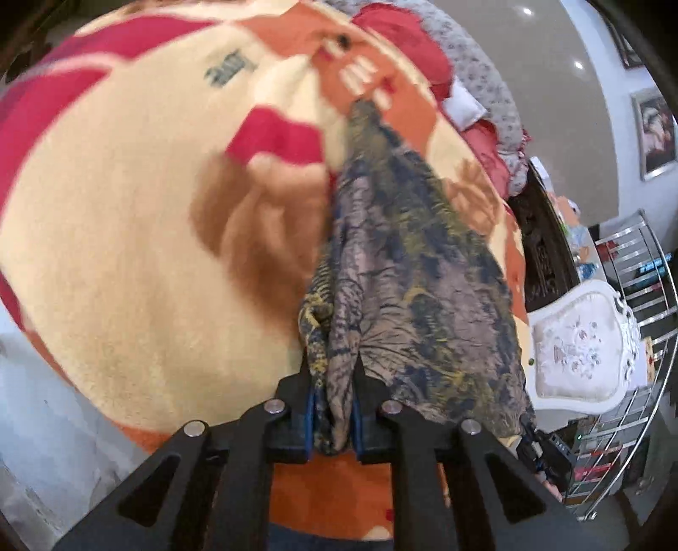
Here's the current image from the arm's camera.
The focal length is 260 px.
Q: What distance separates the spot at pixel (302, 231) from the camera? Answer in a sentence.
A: Relative to the camera, the spot at pixel (302, 231) sits at a depth of 13.3 cm.
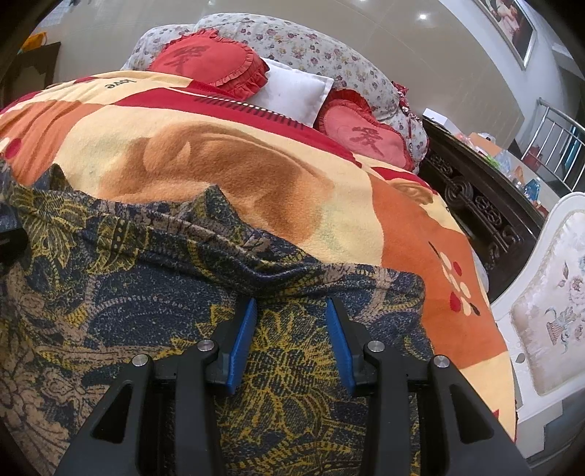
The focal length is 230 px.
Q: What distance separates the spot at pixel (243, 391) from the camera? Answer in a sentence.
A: Relative to the camera, the spot at pixel (243, 391) sits at a depth of 8.3 cm.
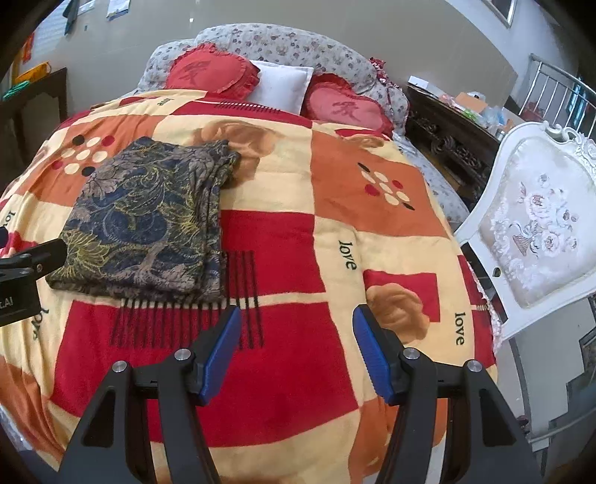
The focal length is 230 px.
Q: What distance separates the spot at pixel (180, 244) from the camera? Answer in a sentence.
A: Relative to the camera, the spot at pixel (180, 244) sits at a depth of 21.1 cm.
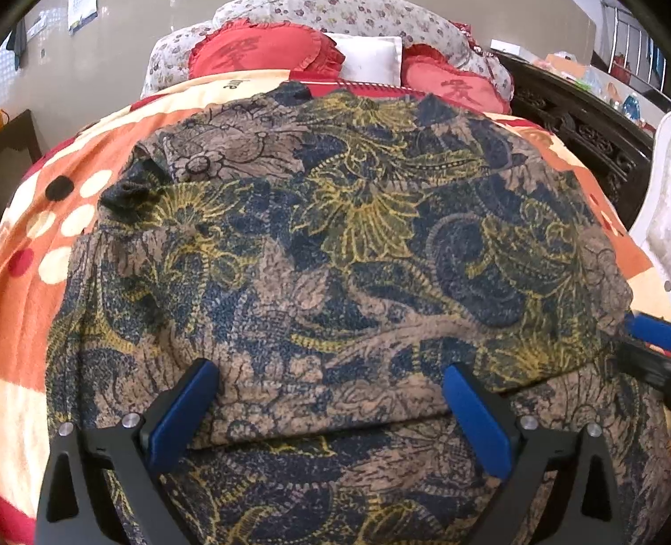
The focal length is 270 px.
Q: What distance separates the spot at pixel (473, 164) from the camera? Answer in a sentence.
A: Relative to the camera, the spot at pixel (473, 164) sits at a depth of 17.8 cm.
